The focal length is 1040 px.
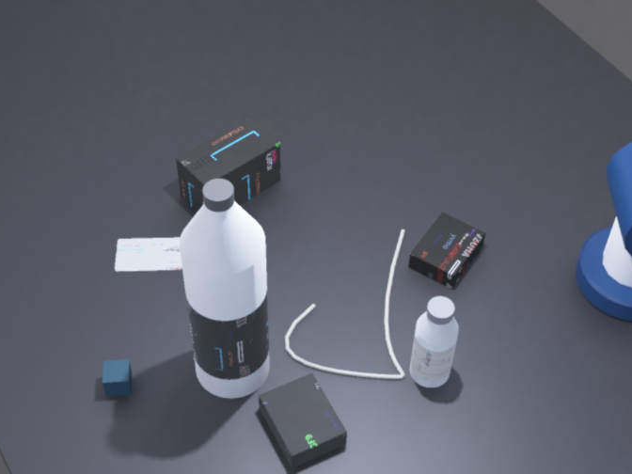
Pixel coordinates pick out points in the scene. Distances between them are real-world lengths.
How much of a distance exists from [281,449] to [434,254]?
327 millimetres

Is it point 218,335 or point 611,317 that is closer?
point 218,335

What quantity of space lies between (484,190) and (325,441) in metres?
0.47

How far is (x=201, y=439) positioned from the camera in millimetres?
1188

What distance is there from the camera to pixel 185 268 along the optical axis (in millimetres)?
1071

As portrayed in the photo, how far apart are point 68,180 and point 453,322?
1.947 ft

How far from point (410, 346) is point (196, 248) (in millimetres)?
351

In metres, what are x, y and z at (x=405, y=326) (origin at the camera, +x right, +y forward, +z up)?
(0.111, 1.293, -0.111)

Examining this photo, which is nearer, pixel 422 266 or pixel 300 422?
pixel 300 422

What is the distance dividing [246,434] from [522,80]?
73.2 cm

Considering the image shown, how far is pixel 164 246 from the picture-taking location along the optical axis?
1.37 metres

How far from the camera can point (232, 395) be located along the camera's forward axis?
1219 mm

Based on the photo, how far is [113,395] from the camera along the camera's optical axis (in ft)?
4.01

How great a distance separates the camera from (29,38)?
164.0 cm

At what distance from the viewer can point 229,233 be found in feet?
3.38

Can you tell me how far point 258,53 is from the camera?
162.6 centimetres

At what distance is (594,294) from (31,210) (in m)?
0.75

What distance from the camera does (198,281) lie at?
1064 mm

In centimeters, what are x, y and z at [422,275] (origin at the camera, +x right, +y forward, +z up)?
(13.8, 134.7, -4.9)

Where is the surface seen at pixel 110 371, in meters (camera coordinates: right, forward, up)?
(-0.237, 1.210, -0.156)
